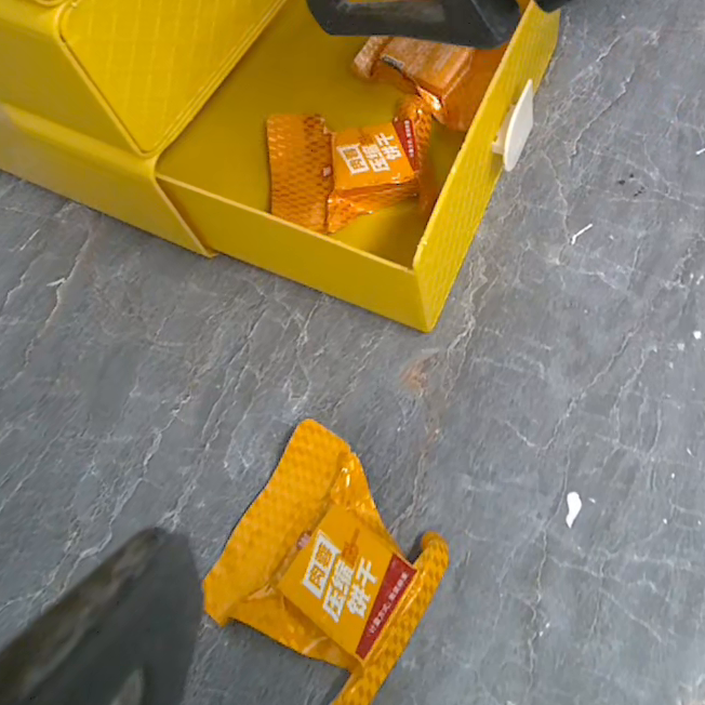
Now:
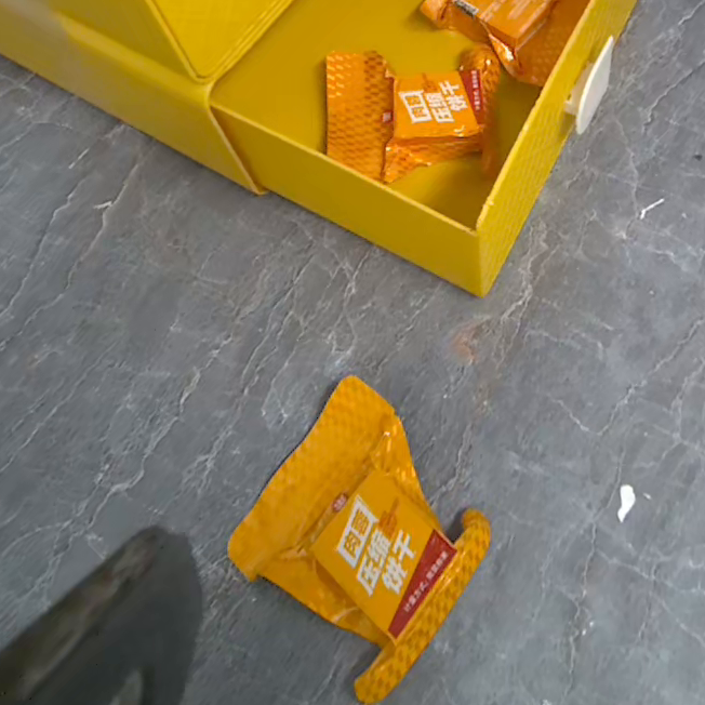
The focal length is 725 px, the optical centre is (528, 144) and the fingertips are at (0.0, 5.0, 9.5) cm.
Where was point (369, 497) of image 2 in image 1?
[331, 531]
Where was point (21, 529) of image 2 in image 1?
out of view
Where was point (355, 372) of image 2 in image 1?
[311, 416]
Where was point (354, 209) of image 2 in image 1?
[301, 261]
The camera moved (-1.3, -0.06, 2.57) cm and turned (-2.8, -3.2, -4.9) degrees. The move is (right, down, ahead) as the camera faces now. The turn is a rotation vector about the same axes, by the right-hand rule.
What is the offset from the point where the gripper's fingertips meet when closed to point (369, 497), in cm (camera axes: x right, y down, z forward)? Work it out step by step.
In image 1: (331, 531)
Lens distortion: small, but non-square pixels can throw off triangulation
Estimated depth ≈ 24.8 cm
Right of the camera ≈ -5.4 cm
Down from the camera ≈ 11.3 cm
From the fingertips = (right, down, depth) - fingertips = (-5.4, 11.3, 24.8) - (0.0, 5.0, 9.5) = (-5.4, 6.3, 15.3) cm
Would closing now pinch that exact spot? no
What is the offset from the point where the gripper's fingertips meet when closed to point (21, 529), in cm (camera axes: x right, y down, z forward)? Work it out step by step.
In image 1: out of view, so can't triangulate
Estimated depth ≈ 26.0 cm
Right of the camera ≈ -18.2 cm
Down from the camera ≈ 12.9 cm
From the fingertips = (right, down, depth) - fingertips = (-18.2, 12.9, 26.0) - (0.0, 5.0, 9.5) = (-18.2, 7.9, 16.5) cm
Would closing now pinch that exact spot? no
